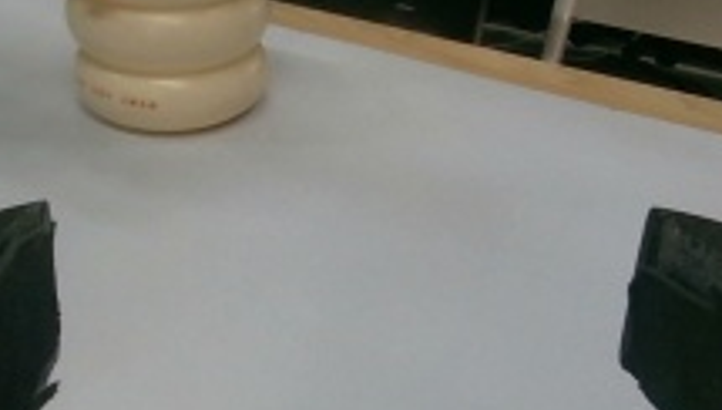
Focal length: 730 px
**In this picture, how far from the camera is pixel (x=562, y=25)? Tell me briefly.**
I'd say 171.1 centimeters.

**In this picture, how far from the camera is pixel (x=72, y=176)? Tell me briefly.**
I'd say 32.0 centimeters.

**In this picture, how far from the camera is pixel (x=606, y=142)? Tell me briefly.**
I'd say 39.3 centimeters.

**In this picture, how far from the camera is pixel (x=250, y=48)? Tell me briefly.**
I'd say 36.2 centimeters.

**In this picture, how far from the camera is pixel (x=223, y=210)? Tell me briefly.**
I'd say 30.8 centimeters.

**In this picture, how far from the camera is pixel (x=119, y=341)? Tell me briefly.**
I'd say 23.9 centimeters.

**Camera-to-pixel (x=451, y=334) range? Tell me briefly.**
It's roughly 26.0 centimeters from the lens.

